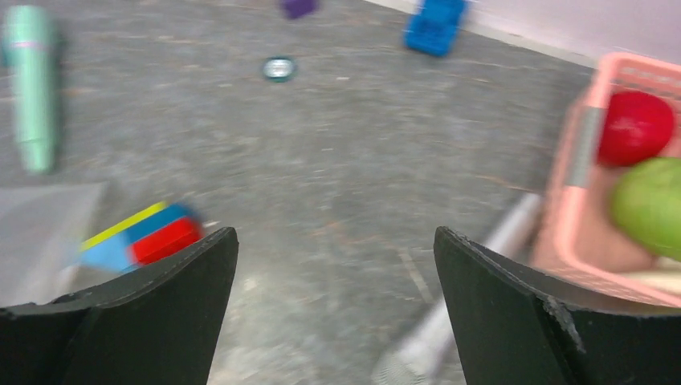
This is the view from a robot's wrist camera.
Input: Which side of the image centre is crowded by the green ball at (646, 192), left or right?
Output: Right.
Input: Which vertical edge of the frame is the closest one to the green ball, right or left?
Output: Right.
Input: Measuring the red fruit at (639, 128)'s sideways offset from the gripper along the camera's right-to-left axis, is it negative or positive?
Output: Negative.
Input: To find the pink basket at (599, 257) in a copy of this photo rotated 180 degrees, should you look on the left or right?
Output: Left.
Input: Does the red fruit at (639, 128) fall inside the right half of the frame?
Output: Yes.
